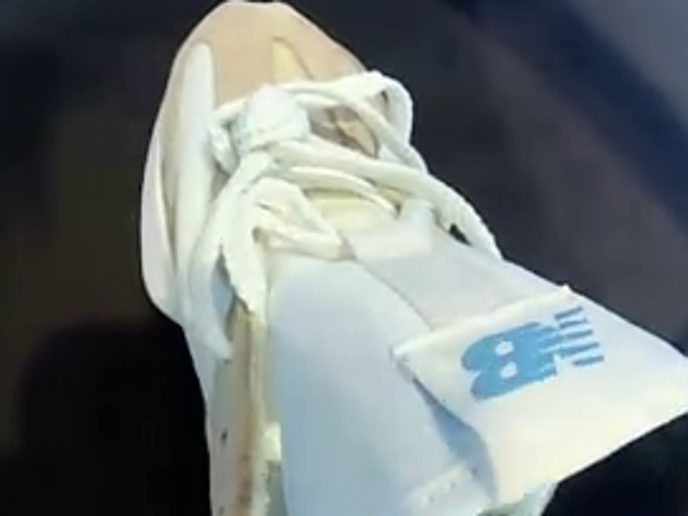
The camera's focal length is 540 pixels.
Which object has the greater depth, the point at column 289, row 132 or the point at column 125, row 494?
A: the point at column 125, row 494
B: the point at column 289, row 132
A: the point at column 125, row 494
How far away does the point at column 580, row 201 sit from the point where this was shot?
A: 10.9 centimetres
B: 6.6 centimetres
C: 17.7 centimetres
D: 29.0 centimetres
D: 29.0 centimetres
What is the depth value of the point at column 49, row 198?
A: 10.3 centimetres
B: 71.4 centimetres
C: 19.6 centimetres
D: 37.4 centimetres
C: 19.6 centimetres
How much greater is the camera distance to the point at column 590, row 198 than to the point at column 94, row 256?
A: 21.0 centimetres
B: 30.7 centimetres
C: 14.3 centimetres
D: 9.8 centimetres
D: 9.8 centimetres
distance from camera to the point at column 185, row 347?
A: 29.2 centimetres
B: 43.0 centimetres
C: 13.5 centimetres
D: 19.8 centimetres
D: 19.8 centimetres
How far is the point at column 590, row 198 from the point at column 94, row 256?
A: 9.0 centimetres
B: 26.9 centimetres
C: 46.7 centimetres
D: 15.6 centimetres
B: 26.9 centimetres
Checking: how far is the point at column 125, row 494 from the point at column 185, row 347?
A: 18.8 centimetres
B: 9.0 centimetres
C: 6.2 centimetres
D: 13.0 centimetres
C: 6.2 centimetres
